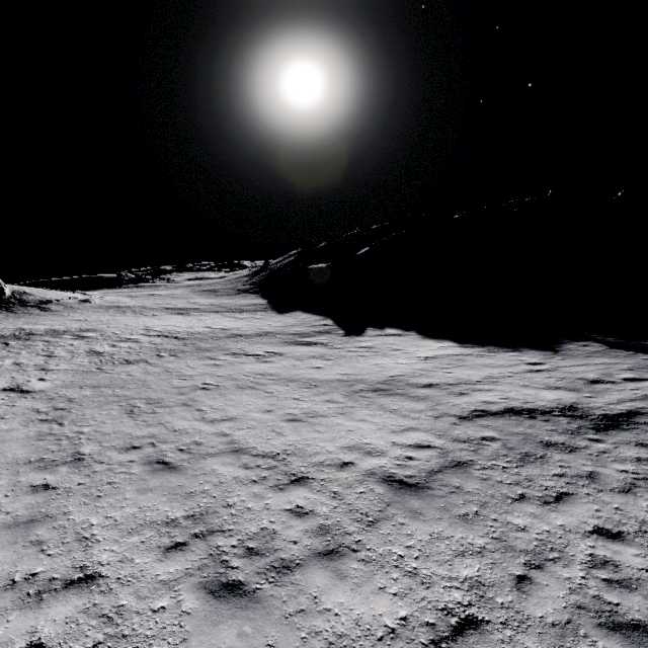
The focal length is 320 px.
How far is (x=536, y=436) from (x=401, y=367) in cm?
722

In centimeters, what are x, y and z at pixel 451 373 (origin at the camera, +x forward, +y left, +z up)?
(1488, -583, -225)

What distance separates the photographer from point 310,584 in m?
5.15

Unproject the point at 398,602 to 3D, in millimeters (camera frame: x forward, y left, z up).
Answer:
(4887, -1122, -4207)

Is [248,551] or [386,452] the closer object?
[248,551]

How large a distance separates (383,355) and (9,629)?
16.1 meters

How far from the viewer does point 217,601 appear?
4867 mm

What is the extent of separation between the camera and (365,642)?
436cm

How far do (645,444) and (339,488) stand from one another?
8.28m

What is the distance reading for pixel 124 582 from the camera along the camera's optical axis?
203 inches

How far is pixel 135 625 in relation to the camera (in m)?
4.53

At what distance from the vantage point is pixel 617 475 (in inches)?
299

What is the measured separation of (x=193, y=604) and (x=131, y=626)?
32.0 inches

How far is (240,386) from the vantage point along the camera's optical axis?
1404cm

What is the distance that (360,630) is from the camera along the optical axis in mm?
4508

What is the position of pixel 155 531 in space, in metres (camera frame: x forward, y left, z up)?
(6.17, 3.21, -3.94)

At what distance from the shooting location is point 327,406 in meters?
12.0

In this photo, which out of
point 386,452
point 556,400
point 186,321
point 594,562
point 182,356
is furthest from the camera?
point 186,321

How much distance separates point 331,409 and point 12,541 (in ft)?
27.5

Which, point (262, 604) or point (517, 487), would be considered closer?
point (262, 604)

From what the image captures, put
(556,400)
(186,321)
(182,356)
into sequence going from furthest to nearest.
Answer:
(186,321) → (182,356) → (556,400)

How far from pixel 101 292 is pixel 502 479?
88.2 meters

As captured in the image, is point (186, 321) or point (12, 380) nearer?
point (12, 380)
